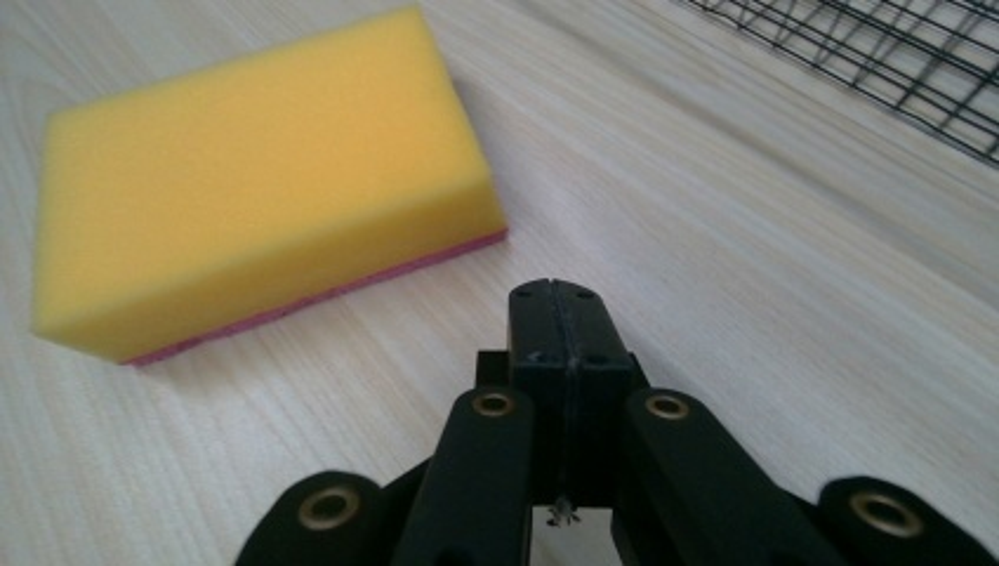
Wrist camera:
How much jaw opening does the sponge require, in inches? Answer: 2.8 in.
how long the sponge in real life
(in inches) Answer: 4.3 in.
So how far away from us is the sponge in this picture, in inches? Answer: 4.9 in.
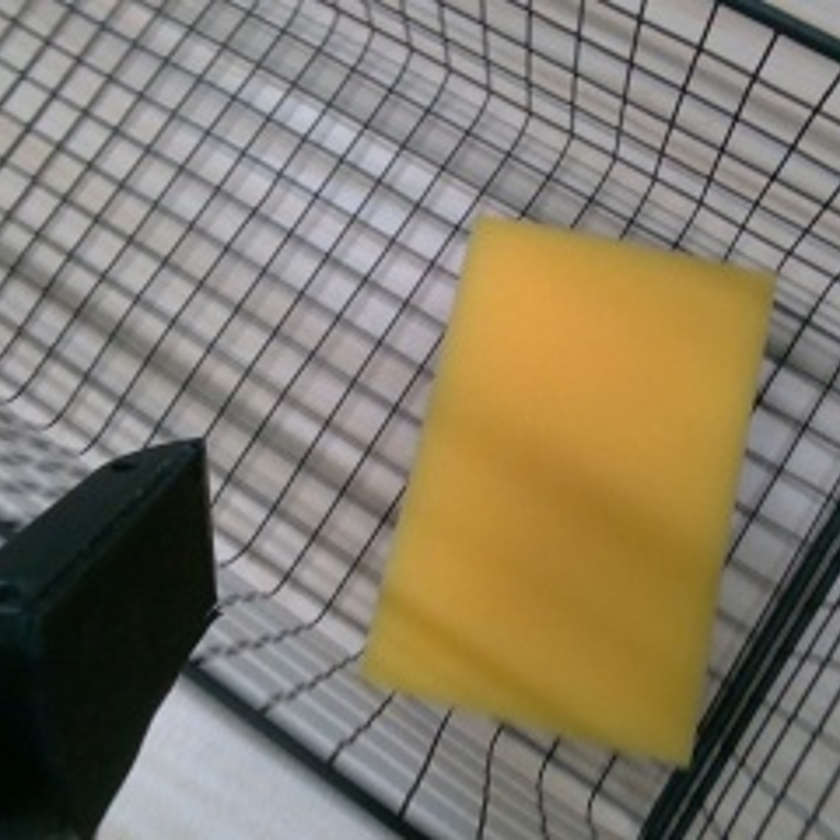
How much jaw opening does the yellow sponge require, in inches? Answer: 2.6 in.
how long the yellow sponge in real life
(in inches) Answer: 4.0 in.
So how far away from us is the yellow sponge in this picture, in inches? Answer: 6.1 in.
